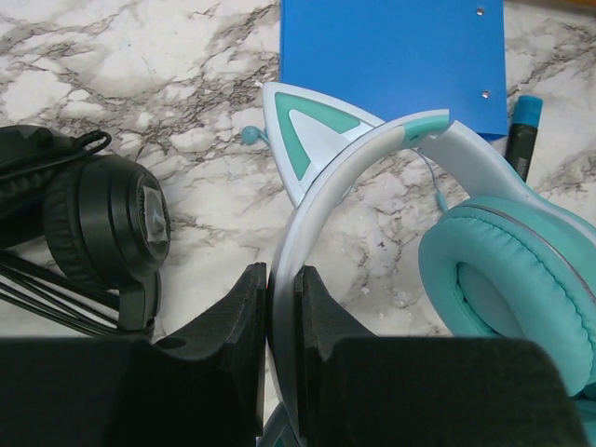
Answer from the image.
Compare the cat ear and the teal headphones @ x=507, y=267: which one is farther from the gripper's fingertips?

The teal headphones.

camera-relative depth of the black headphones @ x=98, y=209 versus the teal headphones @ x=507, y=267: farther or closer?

Farther.

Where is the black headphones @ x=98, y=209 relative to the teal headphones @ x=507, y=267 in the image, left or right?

Left.

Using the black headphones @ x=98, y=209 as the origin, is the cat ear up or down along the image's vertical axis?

Up.

